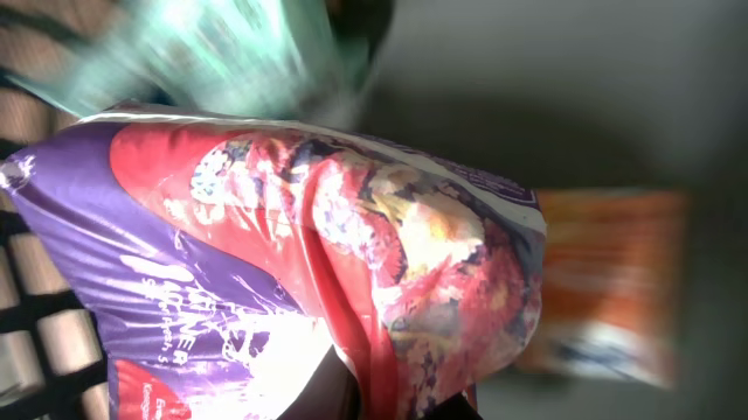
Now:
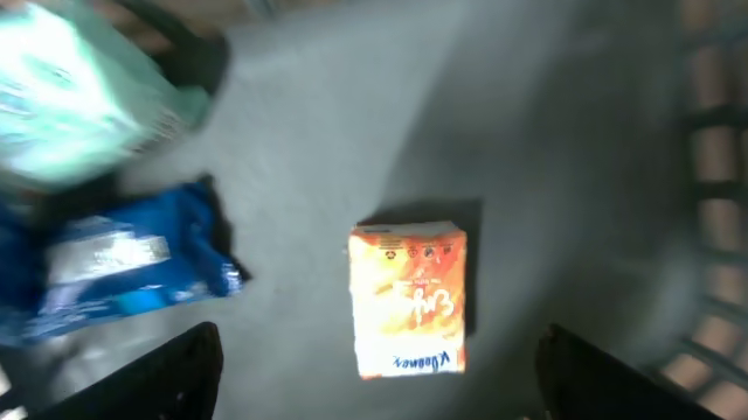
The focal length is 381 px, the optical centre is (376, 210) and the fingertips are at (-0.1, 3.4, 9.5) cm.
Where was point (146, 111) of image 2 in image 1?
[314, 58]
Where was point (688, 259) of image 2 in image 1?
out of view
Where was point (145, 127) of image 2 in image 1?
[312, 77]
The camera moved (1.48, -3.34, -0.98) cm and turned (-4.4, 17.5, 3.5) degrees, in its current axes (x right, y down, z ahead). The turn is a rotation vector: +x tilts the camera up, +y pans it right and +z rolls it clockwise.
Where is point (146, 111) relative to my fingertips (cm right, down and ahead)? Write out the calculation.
Match in image 1: (314, 58)
Lens distortion: small
With the camera's turn undone = (314, 58) rotated by (4.4, -17.5, -3.5) degrees = (167, 12)
Shift in y = 12 - 111 = -99 px
Pixels from centre = 12 - 210 = -198 px
Depth = (focal length * move down - pixels from centre * move ahead) / shift = (381 * (-3.34) - (-198) * (-0.98)) / (-99) = (-1272.54 - 194.04) / (-99) = -1466.58 / (-99) = 14.8 cm
Right of the camera ≈ -9.1 cm
Down from the camera ≈ -3.9 cm
From the fingertips = (right, down, depth) - fingertips = (-9.1, -3.9, 14.8) - (-0.1, 3.4, 9.5) = (-9.0, -7.3, 5.3) cm
Between the fingers? no
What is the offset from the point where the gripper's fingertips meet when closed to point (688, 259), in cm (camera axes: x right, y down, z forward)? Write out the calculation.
Match in image 1: out of view, so can't triangulate
Depth by eye ≈ 19.7 cm
Right of the camera ≈ 16.4 cm
Down from the camera ≈ 2.6 cm
From the fingertips = (right, down, depth) - fingertips = (16.4, 2.6, 19.7) - (-0.1, 3.4, 9.5) = (16.5, -0.8, 10.2) cm
Between the fingers? no
